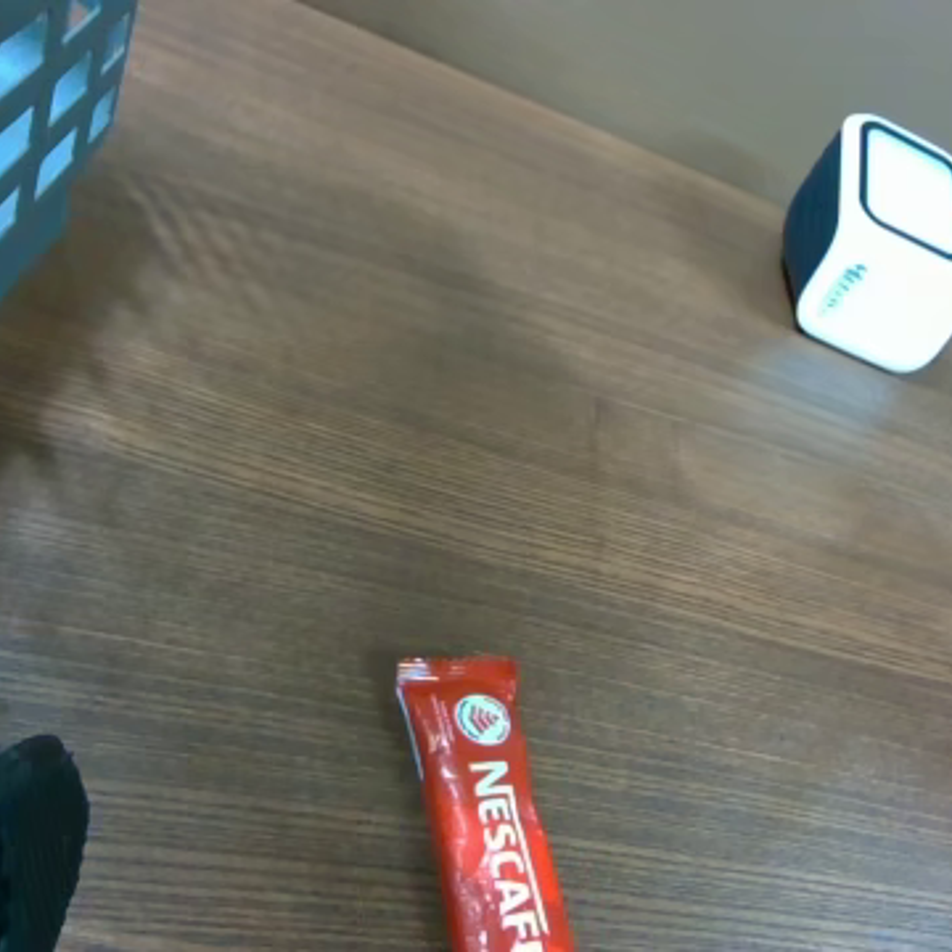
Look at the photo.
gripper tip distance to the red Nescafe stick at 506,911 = 11 centimeters.
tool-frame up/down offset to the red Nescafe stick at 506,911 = 10 centimeters down.
